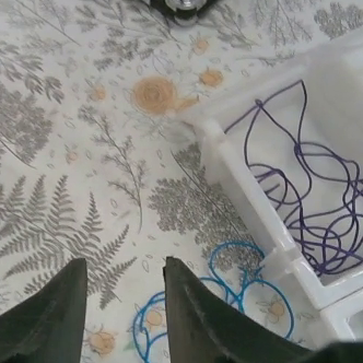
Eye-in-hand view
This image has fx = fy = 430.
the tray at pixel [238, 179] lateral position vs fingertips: Right: 73 millimeters.
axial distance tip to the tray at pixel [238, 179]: 117 millimeters.
